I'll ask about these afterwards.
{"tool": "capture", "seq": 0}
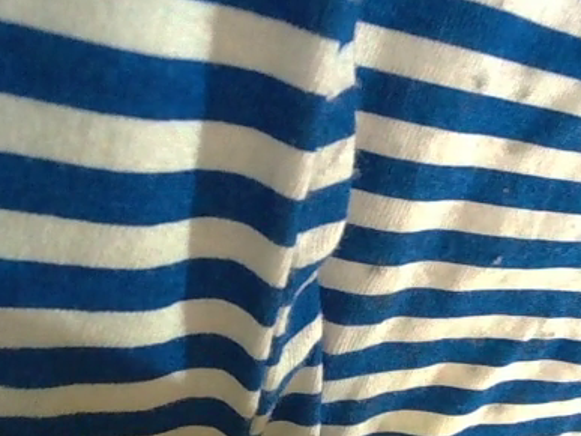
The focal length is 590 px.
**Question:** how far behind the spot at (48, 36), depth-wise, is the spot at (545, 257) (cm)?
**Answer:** The depth gap between the spot at (48, 36) and the farther spot at (545, 257) is 3.8 cm.

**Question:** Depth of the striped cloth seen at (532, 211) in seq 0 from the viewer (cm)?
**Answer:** The z-distance from the camera to the striped cloth seen at (532, 211) in seq 0 is 8.8 cm.

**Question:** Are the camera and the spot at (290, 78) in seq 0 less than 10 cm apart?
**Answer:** Yes

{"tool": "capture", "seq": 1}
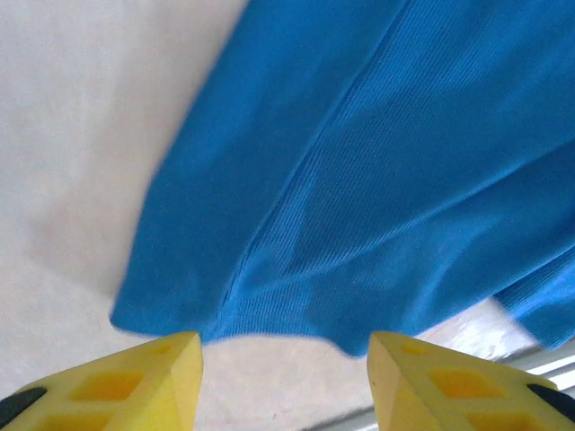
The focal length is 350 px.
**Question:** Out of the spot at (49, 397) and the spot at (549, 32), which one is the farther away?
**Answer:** Between the spot at (49, 397) and the spot at (549, 32), the one lying at greater depth is the spot at (549, 32).

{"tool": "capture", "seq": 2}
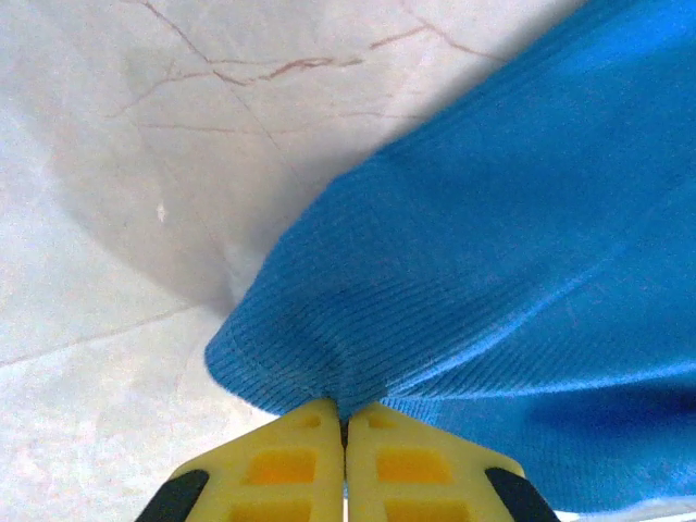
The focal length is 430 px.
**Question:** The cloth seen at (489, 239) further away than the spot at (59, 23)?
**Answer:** Yes

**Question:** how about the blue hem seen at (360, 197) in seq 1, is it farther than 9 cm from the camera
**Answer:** Yes

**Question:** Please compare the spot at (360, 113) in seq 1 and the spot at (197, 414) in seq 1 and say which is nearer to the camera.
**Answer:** Out of the spot at (360, 113) in seq 1 and the spot at (197, 414) in seq 1, closest to the camera is the spot at (360, 113) in seq 1.

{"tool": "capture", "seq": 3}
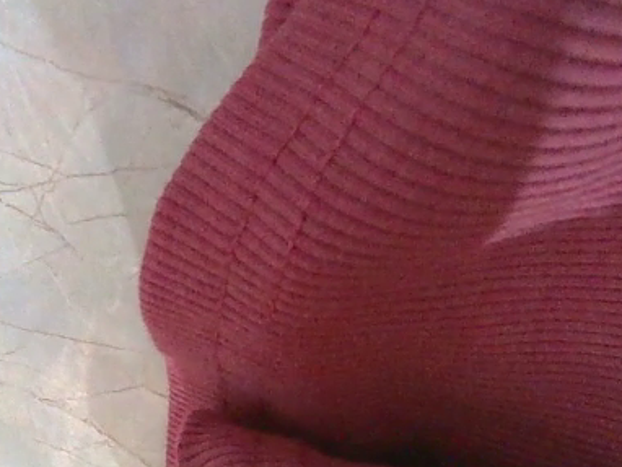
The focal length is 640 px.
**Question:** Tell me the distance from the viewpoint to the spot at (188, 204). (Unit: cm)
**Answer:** The photo places the spot at (188, 204) at a depth of 7.3 cm.

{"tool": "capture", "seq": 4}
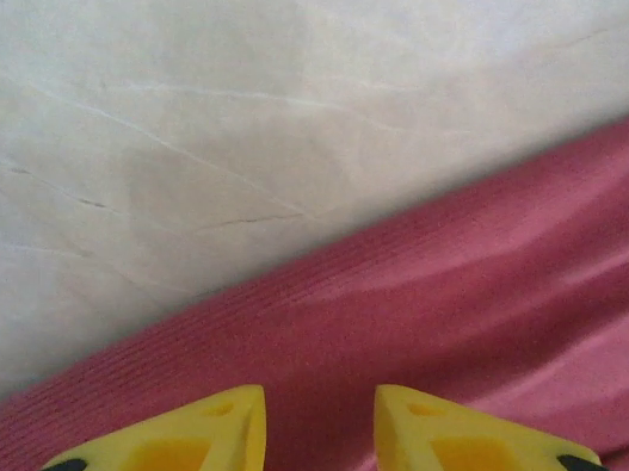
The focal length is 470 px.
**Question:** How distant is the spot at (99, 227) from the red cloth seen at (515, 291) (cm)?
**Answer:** The real-world distance between the red cloth seen at (515, 291) and the spot at (99, 227) is approximately 10.6 cm.

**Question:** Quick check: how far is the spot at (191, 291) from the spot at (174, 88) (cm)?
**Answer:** The distance from the spot at (191, 291) to the spot at (174, 88) is 4.8 cm.

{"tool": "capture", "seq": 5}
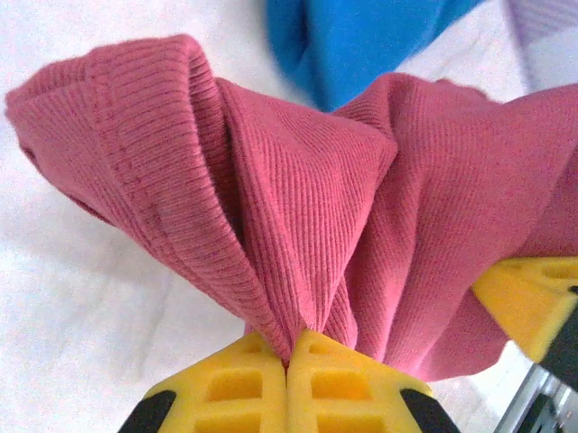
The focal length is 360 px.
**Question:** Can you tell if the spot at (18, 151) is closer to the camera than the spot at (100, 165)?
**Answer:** No

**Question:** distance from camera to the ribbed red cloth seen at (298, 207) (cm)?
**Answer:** The z-distance from the camera to the ribbed red cloth seen at (298, 207) is 8.0 cm.

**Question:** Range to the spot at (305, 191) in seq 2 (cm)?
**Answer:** Looking through the camera, the spot at (305, 191) in seq 2 is about 8.7 cm away.

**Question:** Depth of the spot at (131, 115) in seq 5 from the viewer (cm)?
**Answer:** Seen from the camera, the spot at (131, 115) in seq 5 lies at a depth of 6.2 cm.

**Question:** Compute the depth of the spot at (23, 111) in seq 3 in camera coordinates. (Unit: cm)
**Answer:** The spot at (23, 111) in seq 3 has a depth from the camera of 8.4 cm.

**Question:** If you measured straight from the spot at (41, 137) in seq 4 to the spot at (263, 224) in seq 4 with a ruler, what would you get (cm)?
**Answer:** The segment joining the spot at (41, 137) in seq 4 and the spot at (263, 224) in seq 4 has a length of 5.1 cm.

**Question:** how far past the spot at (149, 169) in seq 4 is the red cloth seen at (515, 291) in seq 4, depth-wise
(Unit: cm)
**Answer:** The depth offset of the red cloth seen at (515, 291) in seq 4 relative to the spot at (149, 169) in seq 4 is 2.2 cm.

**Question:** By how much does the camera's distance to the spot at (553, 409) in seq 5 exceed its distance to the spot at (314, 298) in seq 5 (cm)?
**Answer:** The spot at (553, 409) in seq 5 sits deeper in the scene than the spot at (314, 298) in seq 5, by 33.9 cm.

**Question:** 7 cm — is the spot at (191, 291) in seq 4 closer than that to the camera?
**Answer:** No

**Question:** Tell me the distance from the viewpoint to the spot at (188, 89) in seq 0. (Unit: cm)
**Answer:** The range from the camera to the spot at (188, 89) in seq 0 is 6.1 cm.

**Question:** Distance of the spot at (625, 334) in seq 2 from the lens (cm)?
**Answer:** The distance from the camera to the spot at (625, 334) in seq 2 comes out to 11.6 cm.

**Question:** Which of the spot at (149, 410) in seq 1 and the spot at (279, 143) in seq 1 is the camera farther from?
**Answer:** Checking the spot at (149, 410) in seq 1 against the spot at (279, 143) in seq 1, the farther from the camera turns out to be the spot at (279, 143) in seq 1.

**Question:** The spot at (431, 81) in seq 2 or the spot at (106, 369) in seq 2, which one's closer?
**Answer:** Comparing the spot at (106, 369) in seq 2 with the spot at (431, 81) in seq 2, the nearer to the camera is the spot at (431, 81) in seq 2.

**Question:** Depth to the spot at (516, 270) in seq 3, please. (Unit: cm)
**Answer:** From where the picture was taken, the spot at (516, 270) in seq 3 is about 7.6 cm away.

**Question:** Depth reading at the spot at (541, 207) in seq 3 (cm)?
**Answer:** Relative to the camera, the spot at (541, 207) in seq 3 sits at a depth of 7.1 cm.

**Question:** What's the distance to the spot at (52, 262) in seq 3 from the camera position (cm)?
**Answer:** As far as I can tell, the spot at (52, 262) in seq 3 is 9.7 cm from the camera.

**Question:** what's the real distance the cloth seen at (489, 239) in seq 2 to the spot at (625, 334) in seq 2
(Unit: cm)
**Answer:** The actual distance between the cloth seen at (489, 239) in seq 2 and the spot at (625, 334) in seq 2 is close to 5.8 cm.

